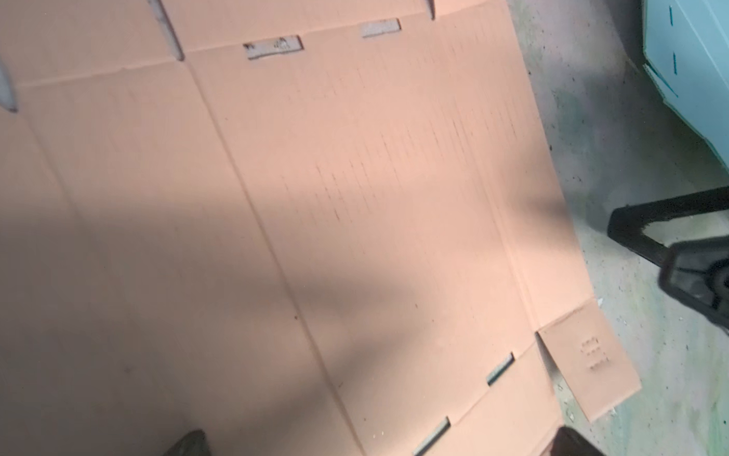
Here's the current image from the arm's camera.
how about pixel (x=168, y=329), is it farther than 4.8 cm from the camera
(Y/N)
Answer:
Y
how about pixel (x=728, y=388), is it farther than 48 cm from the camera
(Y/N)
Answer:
N
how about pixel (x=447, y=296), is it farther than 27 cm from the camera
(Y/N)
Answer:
N
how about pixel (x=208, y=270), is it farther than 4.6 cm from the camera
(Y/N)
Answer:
Y
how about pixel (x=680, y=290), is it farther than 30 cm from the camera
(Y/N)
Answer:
N
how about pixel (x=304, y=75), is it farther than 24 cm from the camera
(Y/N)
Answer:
N
